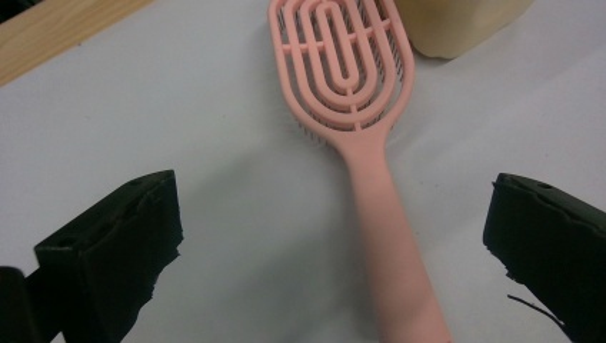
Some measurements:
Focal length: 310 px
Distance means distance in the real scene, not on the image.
Euclidean distance the spot at pixel (280,269) to the spot at pixel (186,219): 6.5 cm
the spot at pixel (280,269) distance to camera: 17.3 cm
distance camera to the spot at pixel (159,243): 7.7 cm
depth at the spot at pixel (496,229): 8.6 cm
line length the spot at pixel (170,66) to the spot at pixel (197,180): 9.3 cm
camera-to-spot at pixel (186,219) distance: 18.8 cm
the spot at pixel (197,180) distance from viewpoint: 19.5 cm
